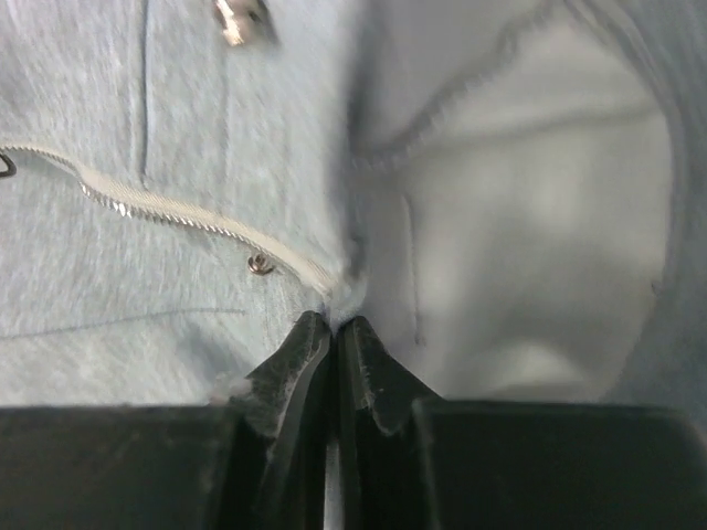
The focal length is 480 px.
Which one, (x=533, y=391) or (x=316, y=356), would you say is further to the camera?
(x=533, y=391)

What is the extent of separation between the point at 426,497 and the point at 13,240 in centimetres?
26.5

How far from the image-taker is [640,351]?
17.0cm

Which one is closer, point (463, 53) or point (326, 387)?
point (326, 387)

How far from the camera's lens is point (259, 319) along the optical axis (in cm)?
21.0

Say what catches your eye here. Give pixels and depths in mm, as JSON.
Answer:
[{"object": "pale zipper", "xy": [155, 205], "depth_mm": 192}]

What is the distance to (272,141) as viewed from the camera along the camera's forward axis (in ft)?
0.55

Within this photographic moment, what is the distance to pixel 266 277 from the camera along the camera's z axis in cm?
20.8

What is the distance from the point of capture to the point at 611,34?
14.1cm

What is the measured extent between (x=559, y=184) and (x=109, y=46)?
16.5cm

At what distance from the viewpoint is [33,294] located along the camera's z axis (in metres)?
0.24

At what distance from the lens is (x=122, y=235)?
222 mm

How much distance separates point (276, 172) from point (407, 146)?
4.7 centimetres

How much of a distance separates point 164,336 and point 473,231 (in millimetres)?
150

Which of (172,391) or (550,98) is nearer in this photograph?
(550,98)

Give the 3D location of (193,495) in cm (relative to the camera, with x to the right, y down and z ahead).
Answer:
(-1.1, 1.5, 3.2)

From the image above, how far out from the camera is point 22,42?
17.3 centimetres

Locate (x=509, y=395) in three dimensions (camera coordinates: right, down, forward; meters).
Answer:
(0.061, 0.052, 0.190)
